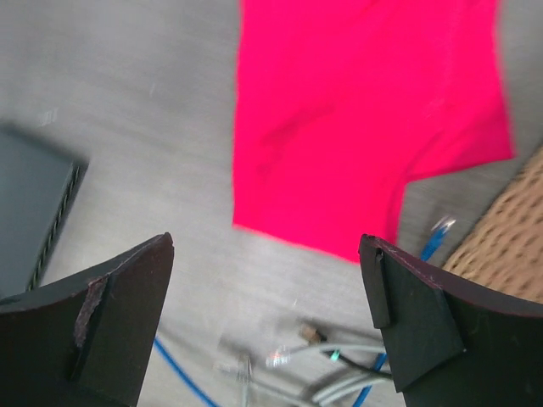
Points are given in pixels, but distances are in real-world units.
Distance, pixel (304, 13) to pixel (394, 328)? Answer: Around 25.9 centimetres
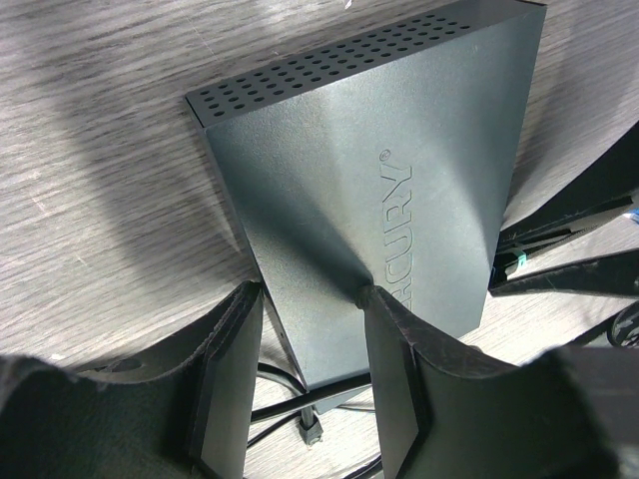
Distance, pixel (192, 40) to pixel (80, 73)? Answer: Around 2.7 centimetres
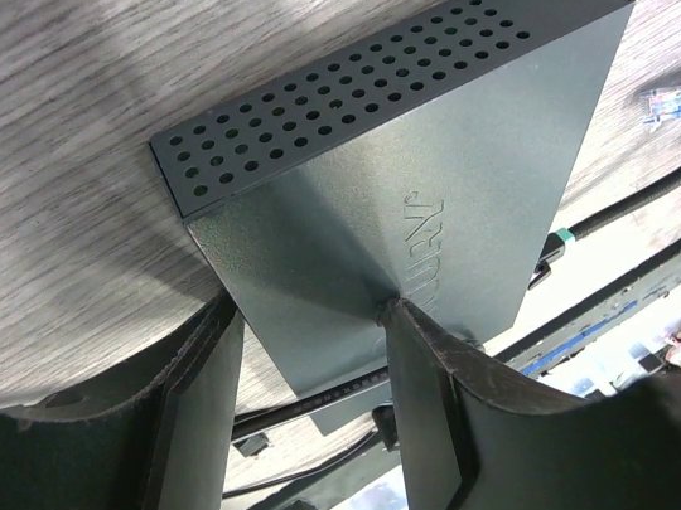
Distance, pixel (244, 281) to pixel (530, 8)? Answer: Around 8.3 centimetres
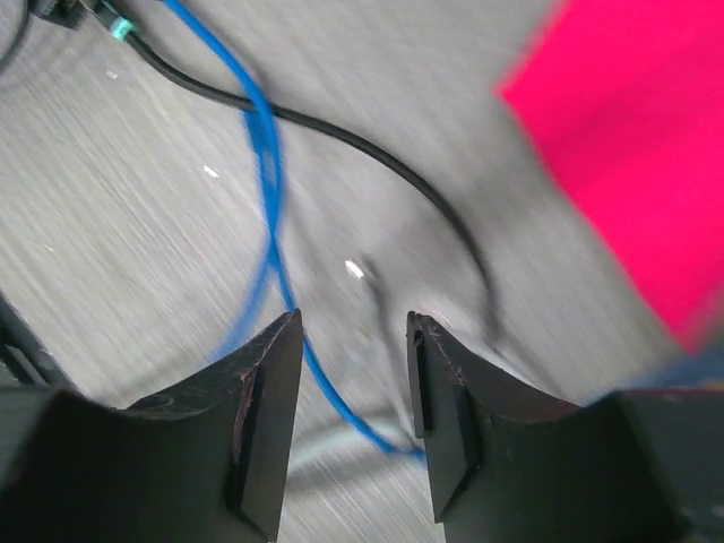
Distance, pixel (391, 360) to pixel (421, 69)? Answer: Around 16.6 centimetres
